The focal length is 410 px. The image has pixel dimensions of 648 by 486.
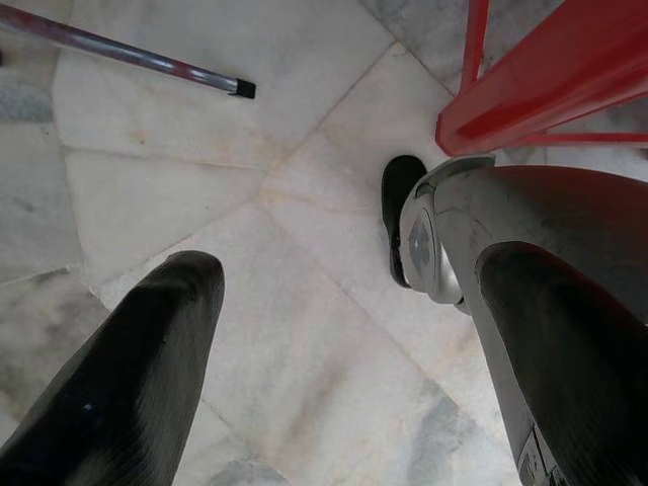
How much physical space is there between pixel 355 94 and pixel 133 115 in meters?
0.328

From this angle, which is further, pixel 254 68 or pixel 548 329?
pixel 254 68

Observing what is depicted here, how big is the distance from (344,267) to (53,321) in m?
0.484

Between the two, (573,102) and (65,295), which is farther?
(65,295)

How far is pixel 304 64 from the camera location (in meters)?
0.589

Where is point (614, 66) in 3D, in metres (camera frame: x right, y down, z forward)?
(0.166, -0.104, 0.240)

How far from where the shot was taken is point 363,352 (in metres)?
0.649

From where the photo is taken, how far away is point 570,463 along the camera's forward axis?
0.071m

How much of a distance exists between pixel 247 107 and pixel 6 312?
0.520m

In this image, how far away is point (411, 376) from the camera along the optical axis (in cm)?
64.8

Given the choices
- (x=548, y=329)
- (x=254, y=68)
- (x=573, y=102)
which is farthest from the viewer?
(x=254, y=68)

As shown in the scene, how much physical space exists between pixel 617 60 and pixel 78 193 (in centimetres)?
67.8

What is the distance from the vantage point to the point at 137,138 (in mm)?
611

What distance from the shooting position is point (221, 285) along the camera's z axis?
103 millimetres

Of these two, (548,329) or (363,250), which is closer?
(548,329)

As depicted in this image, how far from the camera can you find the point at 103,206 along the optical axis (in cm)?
63.1

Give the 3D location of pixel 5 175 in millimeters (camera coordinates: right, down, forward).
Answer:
(-499, -105, 633)

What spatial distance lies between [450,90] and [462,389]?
17.70 inches

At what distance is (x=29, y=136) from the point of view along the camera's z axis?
24.43 inches

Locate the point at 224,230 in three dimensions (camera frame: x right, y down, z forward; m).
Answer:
(-0.161, -0.020, 0.635)

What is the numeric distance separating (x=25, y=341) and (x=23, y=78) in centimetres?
41.7

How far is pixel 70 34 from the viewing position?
42.0cm

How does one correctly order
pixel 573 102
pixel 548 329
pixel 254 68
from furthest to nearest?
pixel 254 68
pixel 573 102
pixel 548 329
